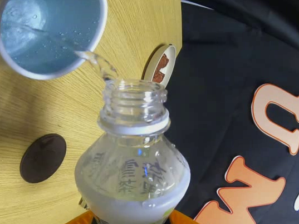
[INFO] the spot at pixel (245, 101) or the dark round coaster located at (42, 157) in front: dark round coaster located at (42, 157)
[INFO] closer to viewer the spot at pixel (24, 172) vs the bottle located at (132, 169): bottle located at (132, 169)
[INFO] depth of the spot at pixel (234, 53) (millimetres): 796
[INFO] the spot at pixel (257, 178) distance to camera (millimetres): 583
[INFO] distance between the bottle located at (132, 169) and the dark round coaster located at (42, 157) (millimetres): 240
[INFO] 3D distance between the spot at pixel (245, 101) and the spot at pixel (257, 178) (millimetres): 363
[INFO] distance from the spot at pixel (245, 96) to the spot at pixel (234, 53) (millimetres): 270
